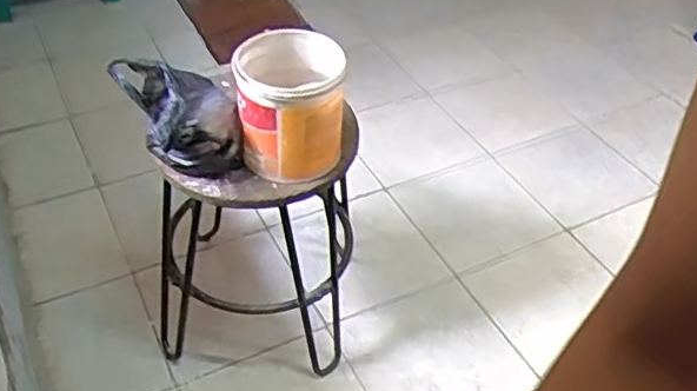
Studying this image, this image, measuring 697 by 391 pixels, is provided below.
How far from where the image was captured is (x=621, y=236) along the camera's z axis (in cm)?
141.6

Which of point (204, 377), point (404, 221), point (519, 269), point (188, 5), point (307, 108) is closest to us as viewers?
point (307, 108)

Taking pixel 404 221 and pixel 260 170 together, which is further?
pixel 404 221

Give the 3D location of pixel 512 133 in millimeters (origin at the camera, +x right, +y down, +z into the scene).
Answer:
(419, -158, 1852)

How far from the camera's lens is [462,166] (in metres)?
1.800

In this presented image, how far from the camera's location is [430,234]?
164.0cm

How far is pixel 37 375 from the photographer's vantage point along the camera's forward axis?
130.7 centimetres

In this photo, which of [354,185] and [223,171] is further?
[354,185]

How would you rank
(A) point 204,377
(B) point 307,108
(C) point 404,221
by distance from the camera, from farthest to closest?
(C) point 404,221, (A) point 204,377, (B) point 307,108

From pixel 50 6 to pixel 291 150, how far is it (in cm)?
200.1

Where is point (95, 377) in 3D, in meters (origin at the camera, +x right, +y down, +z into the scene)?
(-0.470, 0.338, 1.356)

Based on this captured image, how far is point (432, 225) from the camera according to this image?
1.659m

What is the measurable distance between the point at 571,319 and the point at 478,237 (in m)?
0.339

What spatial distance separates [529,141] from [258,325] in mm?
873

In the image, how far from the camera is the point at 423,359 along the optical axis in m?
1.335

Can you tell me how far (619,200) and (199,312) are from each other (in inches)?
34.82

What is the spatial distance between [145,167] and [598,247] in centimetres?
105.9

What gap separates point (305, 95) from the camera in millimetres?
995

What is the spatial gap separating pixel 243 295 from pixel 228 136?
569 millimetres

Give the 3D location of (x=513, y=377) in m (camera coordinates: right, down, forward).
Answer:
(0.291, 0.320, 1.280)

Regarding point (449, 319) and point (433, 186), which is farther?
point (433, 186)

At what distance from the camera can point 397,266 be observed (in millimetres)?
1553

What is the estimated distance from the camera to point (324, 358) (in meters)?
1.365
